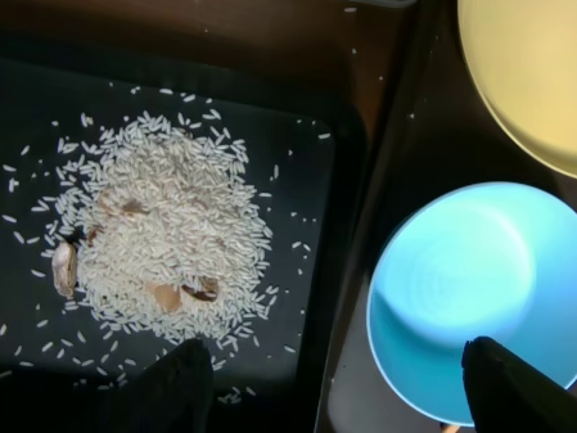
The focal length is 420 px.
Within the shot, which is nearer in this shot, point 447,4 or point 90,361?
point 447,4

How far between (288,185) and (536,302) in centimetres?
15.5

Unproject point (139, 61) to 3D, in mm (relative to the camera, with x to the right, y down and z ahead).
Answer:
(-74, -78, 217)

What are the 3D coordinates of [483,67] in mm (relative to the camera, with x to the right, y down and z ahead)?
(106, -81, 214)

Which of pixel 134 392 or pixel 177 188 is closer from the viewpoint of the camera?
pixel 134 392

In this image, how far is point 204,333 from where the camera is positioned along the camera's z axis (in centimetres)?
23.7

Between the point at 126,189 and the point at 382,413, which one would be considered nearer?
the point at 126,189

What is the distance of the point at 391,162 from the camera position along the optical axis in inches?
8.82

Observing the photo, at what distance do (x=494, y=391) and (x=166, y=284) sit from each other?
0.603 ft

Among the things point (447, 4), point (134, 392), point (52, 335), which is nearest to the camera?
point (134, 392)

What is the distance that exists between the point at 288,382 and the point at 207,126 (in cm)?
14.9

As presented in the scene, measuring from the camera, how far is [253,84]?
0.219 metres

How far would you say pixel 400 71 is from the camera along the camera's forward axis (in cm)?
21.9

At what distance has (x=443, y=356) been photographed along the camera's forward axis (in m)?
0.232

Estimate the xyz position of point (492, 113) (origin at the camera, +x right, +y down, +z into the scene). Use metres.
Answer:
(0.106, -0.054, 0.206)

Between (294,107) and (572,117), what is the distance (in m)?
0.157

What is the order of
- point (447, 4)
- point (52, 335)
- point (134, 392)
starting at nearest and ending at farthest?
1. point (134, 392)
2. point (447, 4)
3. point (52, 335)

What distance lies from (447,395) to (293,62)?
7.55 inches

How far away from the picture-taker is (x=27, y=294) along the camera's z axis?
233 mm

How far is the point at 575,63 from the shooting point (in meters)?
0.215

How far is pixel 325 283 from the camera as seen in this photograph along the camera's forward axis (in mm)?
231

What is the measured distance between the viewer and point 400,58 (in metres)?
0.218

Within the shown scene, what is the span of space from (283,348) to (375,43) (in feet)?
0.576
